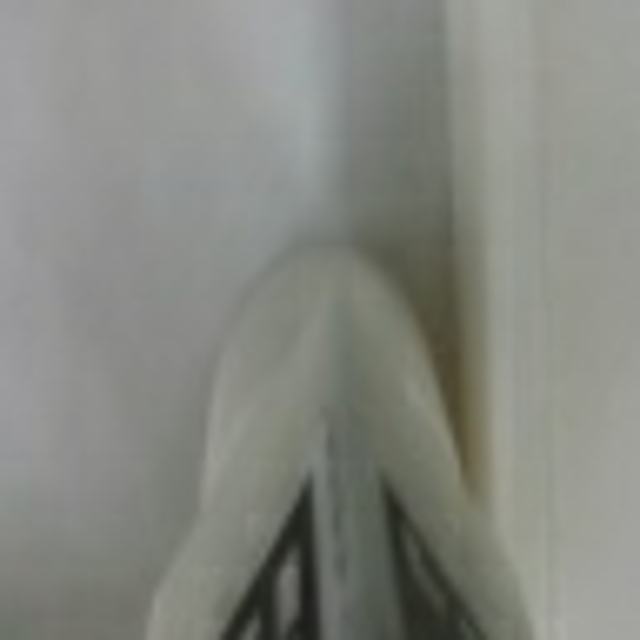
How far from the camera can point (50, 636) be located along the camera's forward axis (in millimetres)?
155

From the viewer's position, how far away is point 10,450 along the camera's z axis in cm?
15.0

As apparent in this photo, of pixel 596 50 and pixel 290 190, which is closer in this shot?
pixel 596 50

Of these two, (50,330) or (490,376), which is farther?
(50,330)

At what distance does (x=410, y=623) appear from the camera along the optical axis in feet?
0.267

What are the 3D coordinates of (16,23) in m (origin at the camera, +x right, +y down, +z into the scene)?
(-0.040, -0.022, 0.141)

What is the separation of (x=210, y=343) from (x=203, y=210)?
0.43 inches

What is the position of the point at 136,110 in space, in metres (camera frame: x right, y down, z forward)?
(-0.025, -0.016, 0.143)

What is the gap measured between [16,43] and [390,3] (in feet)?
0.162

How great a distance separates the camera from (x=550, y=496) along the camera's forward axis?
12.7 centimetres

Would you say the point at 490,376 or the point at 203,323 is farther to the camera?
the point at 203,323

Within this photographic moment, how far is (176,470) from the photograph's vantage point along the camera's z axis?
0.152 meters

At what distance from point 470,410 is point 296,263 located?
0.087ft

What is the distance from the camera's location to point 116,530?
15.3cm

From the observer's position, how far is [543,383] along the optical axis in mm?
125

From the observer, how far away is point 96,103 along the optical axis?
0.143m

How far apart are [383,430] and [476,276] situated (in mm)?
28

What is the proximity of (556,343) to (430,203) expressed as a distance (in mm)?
29

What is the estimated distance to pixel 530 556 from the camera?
129 millimetres

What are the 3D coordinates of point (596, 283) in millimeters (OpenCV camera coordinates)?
(33, -2, 123)

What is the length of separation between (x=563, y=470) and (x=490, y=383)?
11 mm
